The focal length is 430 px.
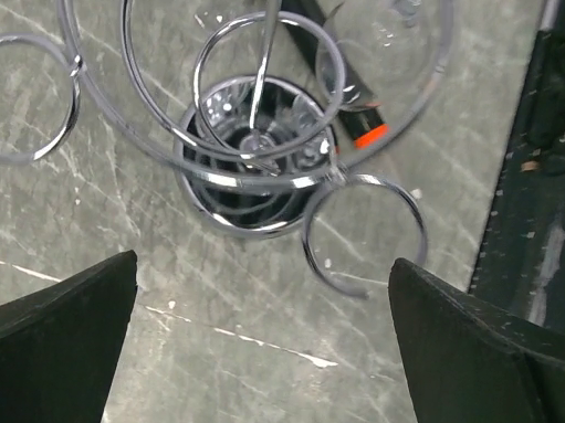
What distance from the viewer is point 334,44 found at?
1.218 ft

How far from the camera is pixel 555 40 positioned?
42.6 centimetres

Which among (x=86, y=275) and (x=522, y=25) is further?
(x=522, y=25)

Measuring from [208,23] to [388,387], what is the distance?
37.2 centimetres

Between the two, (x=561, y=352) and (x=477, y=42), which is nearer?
(x=561, y=352)

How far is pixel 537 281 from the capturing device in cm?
40.8

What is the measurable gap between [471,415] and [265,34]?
37.5cm

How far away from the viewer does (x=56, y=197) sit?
0.373 m

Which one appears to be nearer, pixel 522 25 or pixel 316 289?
pixel 316 289

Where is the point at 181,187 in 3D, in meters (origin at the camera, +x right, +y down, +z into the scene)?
(-0.089, -0.022, 0.384)

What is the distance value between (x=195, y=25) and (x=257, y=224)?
0.193 meters

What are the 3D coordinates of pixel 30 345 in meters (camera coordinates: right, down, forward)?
(-0.051, 0.027, 0.086)

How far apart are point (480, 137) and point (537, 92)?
7.4 centimetres

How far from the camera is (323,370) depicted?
1.264 feet

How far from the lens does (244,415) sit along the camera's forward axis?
14.76 inches

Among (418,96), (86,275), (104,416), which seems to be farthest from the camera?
(418,96)

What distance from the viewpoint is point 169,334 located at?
0.374 m

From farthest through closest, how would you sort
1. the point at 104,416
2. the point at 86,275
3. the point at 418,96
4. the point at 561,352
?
the point at 418,96 → the point at 104,416 → the point at 86,275 → the point at 561,352

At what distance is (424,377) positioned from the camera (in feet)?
0.370

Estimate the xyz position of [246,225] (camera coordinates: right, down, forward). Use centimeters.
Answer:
(-3.2, 1.3, 38.0)

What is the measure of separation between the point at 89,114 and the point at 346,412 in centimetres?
35.1

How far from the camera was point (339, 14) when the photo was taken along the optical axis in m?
0.413
